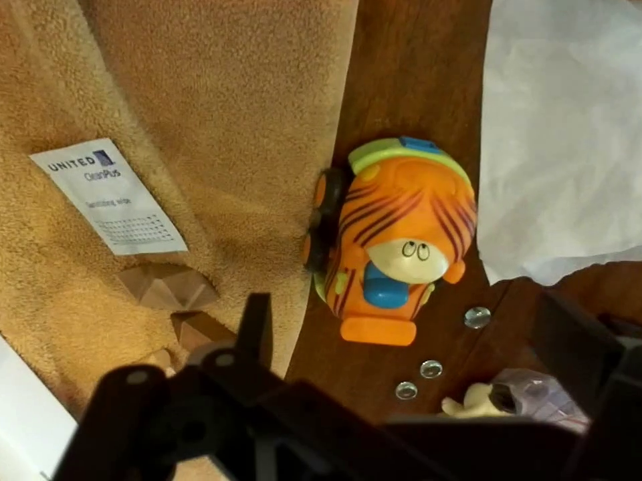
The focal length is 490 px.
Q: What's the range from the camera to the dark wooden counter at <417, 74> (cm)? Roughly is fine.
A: ~27 centimetres
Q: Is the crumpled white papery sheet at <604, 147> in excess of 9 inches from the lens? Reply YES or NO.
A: YES
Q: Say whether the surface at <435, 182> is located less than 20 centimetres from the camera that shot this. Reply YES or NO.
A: NO
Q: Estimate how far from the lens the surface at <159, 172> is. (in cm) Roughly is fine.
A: ~27 centimetres
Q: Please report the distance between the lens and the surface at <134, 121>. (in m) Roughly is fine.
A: ~0.26 metres
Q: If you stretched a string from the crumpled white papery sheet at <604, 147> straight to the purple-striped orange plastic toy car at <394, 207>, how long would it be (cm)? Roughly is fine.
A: ~14 centimetres
